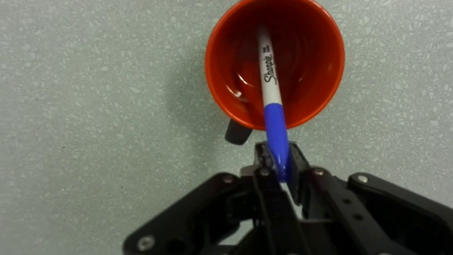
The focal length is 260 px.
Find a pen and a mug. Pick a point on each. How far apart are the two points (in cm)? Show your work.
Pen: at (274, 113), depth ≈ 17.3 cm
Mug: at (313, 71), depth ≈ 19.8 cm
Offset across the image ≈ 4.8 cm
Depth offset = 19.8 - 17.3 = 2.5 cm
Total distance = √(offset across the image² + depth offset²) = √(4.8² + 2.5²) = 5.4 cm
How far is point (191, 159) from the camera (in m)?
0.293
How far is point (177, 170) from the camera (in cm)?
29.9
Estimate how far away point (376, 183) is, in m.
0.116
